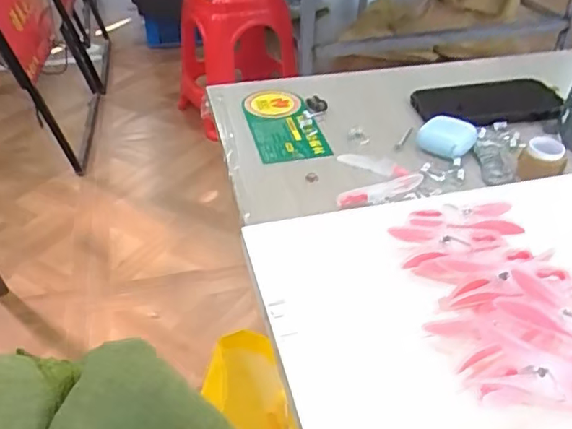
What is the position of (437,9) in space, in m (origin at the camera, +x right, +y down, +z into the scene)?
(0.640, -0.867, 2.455)

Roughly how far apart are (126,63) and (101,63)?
0.48 meters

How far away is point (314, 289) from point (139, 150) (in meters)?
1.58

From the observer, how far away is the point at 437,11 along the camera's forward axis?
96.90 inches

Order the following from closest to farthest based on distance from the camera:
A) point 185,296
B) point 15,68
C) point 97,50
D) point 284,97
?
point 284,97 < point 185,296 < point 15,68 < point 97,50

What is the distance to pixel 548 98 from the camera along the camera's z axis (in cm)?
61.8

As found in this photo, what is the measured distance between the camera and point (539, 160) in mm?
494

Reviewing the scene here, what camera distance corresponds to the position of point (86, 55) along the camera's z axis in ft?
7.52

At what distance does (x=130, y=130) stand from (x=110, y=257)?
0.51 m

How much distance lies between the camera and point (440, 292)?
0.37 meters

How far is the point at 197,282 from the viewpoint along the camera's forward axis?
1435 millimetres

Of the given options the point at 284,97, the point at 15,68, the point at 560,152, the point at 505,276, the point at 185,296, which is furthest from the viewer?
the point at 15,68

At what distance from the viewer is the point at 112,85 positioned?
2120 mm

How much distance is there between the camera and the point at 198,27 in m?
1.77

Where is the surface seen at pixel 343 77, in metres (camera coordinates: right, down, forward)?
(0.066, -0.158, 0.669)

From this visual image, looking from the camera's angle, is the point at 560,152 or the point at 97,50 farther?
the point at 97,50

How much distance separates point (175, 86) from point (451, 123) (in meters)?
1.75

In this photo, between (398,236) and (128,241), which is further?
(128,241)

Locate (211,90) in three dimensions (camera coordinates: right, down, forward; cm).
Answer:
(-8.7, -14.5, 67.4)

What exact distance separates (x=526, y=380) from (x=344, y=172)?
0.861 ft

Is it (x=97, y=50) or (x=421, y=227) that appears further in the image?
(x=97, y=50)

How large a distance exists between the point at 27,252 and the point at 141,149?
476mm

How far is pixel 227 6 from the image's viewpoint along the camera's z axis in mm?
1662
